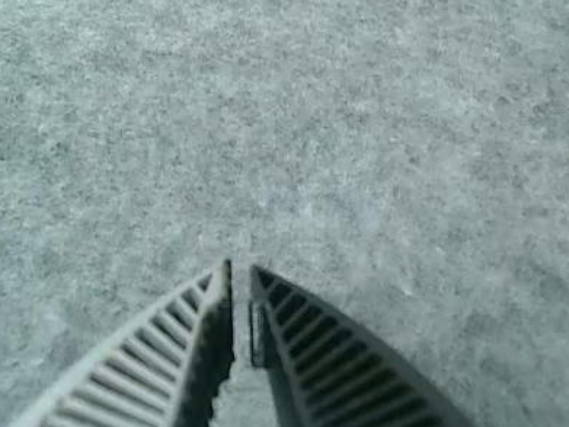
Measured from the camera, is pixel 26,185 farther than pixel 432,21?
Nope.

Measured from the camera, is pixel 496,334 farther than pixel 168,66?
Nope.

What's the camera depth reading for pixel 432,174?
The camera is separated from pixel 432,174 by 20.1 cm.

